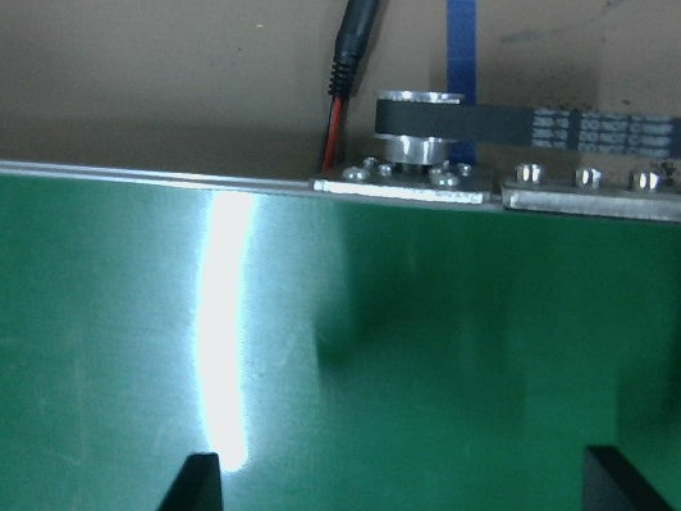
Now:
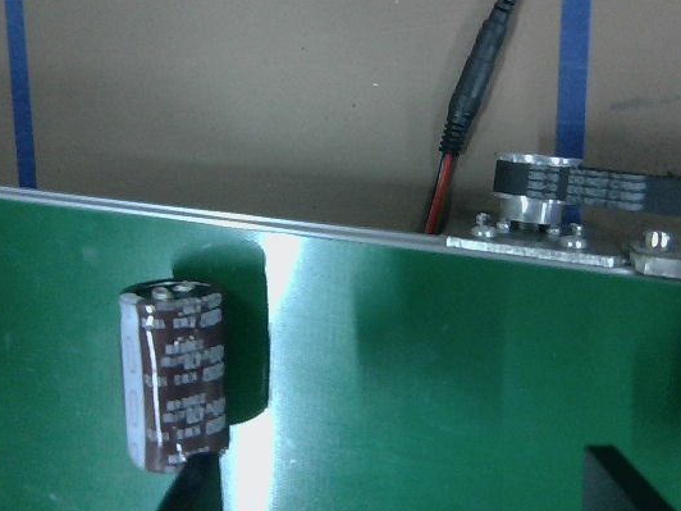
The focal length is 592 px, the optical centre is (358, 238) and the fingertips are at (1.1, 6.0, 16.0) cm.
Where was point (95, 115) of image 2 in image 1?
out of view
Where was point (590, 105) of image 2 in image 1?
[480, 39]
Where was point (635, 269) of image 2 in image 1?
[503, 204]
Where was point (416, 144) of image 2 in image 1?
[306, 88]
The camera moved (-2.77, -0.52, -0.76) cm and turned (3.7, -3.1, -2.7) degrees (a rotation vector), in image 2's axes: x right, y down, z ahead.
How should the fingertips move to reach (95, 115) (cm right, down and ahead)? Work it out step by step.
Same point in image 1: out of view, so can't triangulate
Depth by eye ≈ 26.8 cm
Right of the camera = (x - centre x) * depth / focal length = (95 - 358) * 26.8 / 592 = -11.9 cm
Down from the camera = (y - centre y) * depth / focal length = (115 - 238) * 26.8 / 592 = -5.6 cm
Offset = (right, down, depth) - fingertips = (-11.9, -5.6, 26.8) - (1.1, 6.0, 16.0) = (-13.0, -11.6, 10.8) cm
Between the fingers? no
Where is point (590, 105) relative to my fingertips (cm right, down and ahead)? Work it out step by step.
Same point in image 1: (480, 39)
Lens distortion: small
Corrected for the turn = (480, 39) rotated by (-3.7, 3.1, 2.7) degrees = (519, 85)
Disparity in x = 519 - 590 = -71 px
Pixels from centre = 519 - 358 = 161 px
Depth = (focal length * move right - pixels from centre * move ahead) / disparity = (592 * (-2.77) - 161 * (-0.76)) / (-71) = (-1639.84 - (-122.36)) / (-71) = -1517.48 / (-71) = 21.4 cm
Right of the camera = (x - centre x) * depth / focal length = (590 - 358) * 21.4 / 592 = 8.4 cm
Down from the camera = (y - centre y) * depth / focal length = (105 - 238) * 21.4 / 592 = -4.8 cm
Offset = (right, down, depth) - fingertips = (8.4, -4.8, 21.4) - (1.1, 6.0, 16.0) = (7.3, -10.8, 5.4) cm
Between the fingers? no
